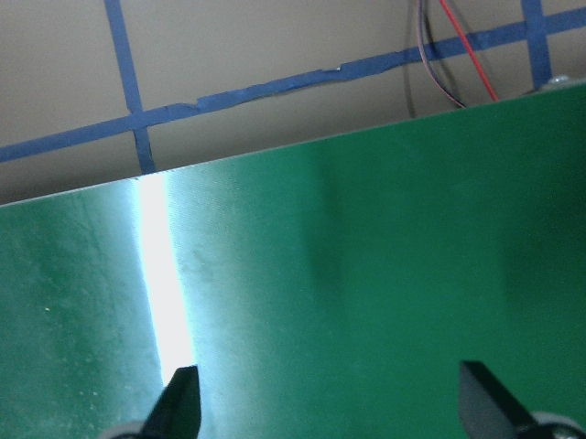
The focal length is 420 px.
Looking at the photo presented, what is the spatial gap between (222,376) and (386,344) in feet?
0.260

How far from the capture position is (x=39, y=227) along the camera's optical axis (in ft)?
0.688

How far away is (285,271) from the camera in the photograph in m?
0.192

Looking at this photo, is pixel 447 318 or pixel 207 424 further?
pixel 207 424

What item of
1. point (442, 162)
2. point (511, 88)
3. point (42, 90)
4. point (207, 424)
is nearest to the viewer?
point (442, 162)

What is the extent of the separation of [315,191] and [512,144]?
0.271 ft

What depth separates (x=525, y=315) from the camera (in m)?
0.177

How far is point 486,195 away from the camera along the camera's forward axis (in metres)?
0.175

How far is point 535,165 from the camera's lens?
0.172m

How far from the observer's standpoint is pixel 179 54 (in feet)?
0.850

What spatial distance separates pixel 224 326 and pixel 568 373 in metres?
0.150

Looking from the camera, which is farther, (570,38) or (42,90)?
(42,90)

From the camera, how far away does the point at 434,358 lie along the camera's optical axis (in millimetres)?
184

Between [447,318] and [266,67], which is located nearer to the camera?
[447,318]

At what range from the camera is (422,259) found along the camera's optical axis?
7.16 inches

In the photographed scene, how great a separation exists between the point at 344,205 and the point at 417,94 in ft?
0.316

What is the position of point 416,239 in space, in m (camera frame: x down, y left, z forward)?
(0.009, -0.051, 0.182)

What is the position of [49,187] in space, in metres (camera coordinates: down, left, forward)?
(-0.021, 0.166, 0.285)

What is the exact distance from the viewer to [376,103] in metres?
0.243

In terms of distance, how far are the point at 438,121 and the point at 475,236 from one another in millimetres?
51

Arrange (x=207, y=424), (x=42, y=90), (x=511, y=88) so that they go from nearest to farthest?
(x=207, y=424) → (x=511, y=88) → (x=42, y=90)

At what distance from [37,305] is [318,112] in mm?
183

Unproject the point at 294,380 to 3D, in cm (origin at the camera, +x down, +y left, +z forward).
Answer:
(7.5, 0.1, 19.6)
